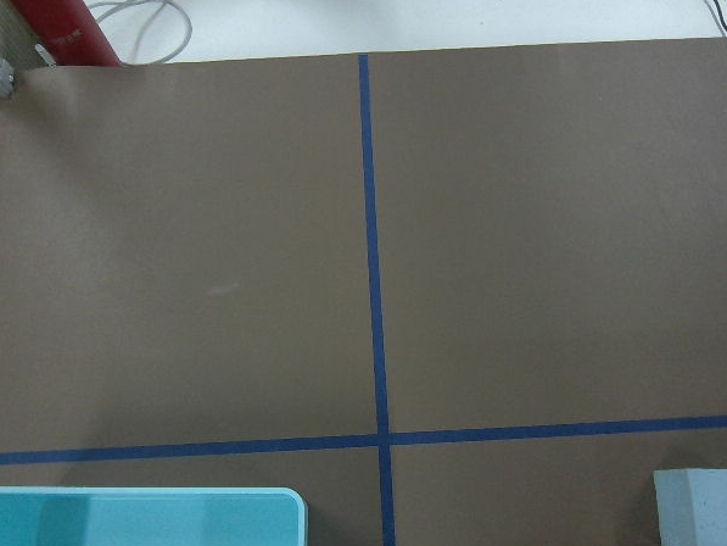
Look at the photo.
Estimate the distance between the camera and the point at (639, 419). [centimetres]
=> 49 cm
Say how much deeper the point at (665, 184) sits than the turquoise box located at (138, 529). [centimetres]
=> 9 cm
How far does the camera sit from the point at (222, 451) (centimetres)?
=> 49 cm
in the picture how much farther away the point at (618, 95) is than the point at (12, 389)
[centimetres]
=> 8 cm
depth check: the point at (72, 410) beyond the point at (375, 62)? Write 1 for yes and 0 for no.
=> 0
